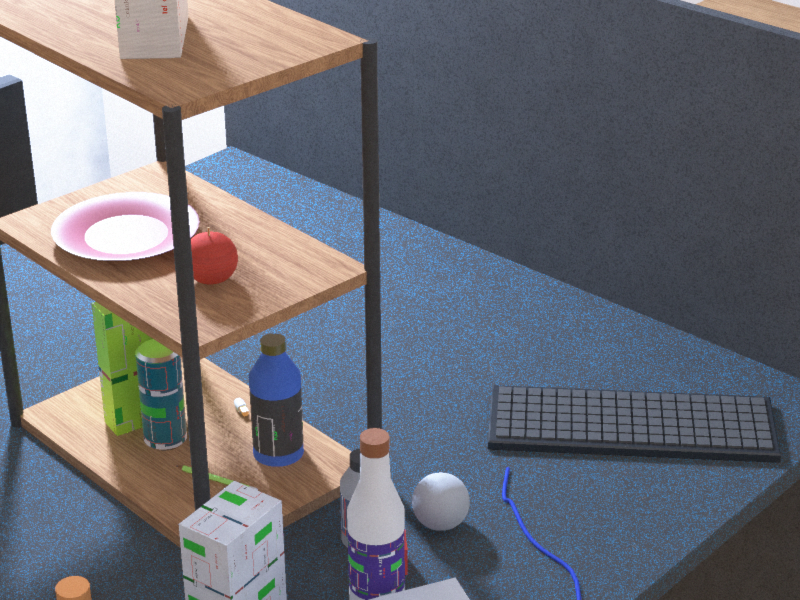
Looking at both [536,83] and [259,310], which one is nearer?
[259,310]

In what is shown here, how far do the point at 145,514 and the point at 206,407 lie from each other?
22.2cm

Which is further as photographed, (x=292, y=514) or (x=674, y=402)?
(x=674, y=402)

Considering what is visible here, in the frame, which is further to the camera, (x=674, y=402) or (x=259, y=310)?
(x=674, y=402)

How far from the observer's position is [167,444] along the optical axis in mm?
2071

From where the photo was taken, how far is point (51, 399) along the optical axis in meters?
2.18

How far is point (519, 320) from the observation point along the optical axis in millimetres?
2377

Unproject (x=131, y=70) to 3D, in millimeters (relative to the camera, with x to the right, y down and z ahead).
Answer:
(-270, -231, 1708)

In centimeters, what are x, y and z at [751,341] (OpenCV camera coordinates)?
(47.1, 5.6, 227.4)

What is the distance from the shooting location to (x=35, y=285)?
97.26 inches

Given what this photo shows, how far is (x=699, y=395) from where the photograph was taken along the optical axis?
7.147 feet

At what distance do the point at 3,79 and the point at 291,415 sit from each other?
1.08 metres

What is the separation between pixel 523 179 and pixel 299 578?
79.1cm

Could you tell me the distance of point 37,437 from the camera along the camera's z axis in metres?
2.13

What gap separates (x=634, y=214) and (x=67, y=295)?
817 mm

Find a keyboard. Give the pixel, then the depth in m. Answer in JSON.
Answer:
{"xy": [633, 423], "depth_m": 2.128}

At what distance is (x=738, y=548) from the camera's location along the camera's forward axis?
2435mm

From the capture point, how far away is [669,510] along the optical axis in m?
2.00

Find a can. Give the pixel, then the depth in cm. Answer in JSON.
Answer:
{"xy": [161, 396], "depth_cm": 203.5}
